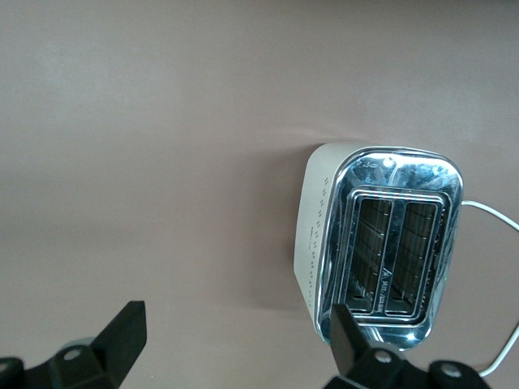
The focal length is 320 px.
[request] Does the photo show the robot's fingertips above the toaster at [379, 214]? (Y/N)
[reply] N
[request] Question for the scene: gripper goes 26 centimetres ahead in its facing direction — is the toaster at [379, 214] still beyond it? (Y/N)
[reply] N
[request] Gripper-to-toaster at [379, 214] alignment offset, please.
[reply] 15.2 centimetres right, 1.4 centimetres up
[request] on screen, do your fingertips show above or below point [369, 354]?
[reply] above
